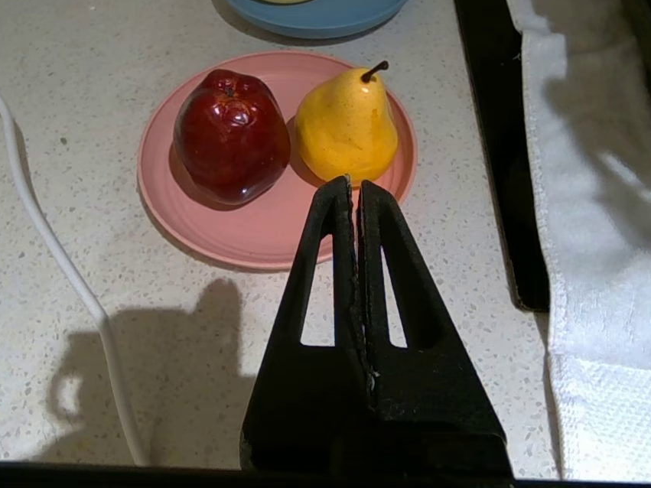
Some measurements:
Coming at the pear from the same side as the apple: is that the right or left in the camera image?
left
After a horizontal flip of the picture, which one should I tell a viewer is the rightmost, the pear or the apple?
the apple
